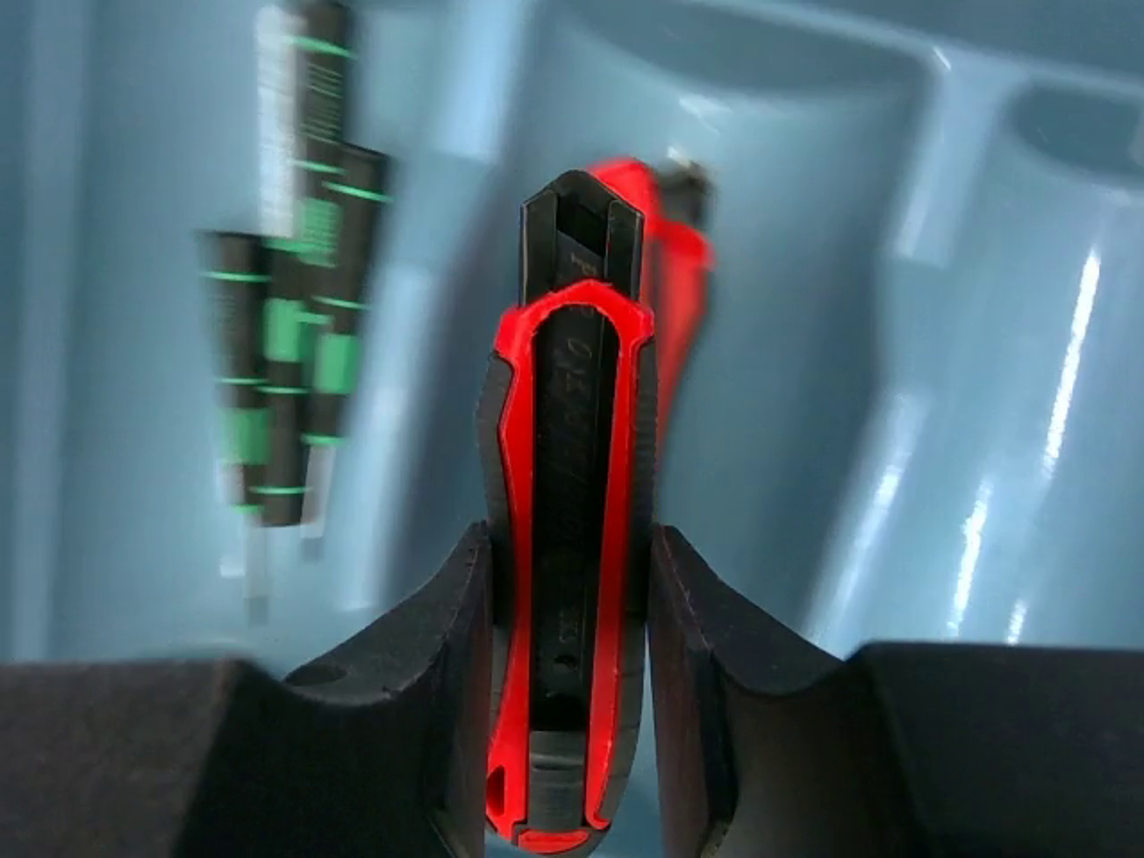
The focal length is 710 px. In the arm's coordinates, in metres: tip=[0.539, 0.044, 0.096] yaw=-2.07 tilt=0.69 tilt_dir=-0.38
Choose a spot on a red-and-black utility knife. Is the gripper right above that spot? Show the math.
Red-and-black utility knife: at (569, 590)
Going straight down, the gripper lands at: (571, 544)
Error right in the picture: about 0.002 m
Error up in the picture: about -0.001 m
Picture right, in the arm's axes = (cos(yaw), sin(yaw)) = (cos(-2.07), sin(-2.07)) = (-0.479, -0.878)
Picture up, in the arm's axes = (-sin(yaw), cos(yaw)) = (0.878, -0.479)
Move = error right * picture right + error up * picture up = 0.002 * (-0.479, -0.878) + (-0.001) * (0.878, -0.479) = (-0.002, -0.001) m
Goal = tip + move = (0.539, 0.044) + (-0.002, -0.001) = (0.537, 0.043) m
Distance to move = sqrt((-0.002)^2 + (-0.001)^2) = 0.002 m
Lined up (within 0.02 m)? 0.002 < 0.02, so yes
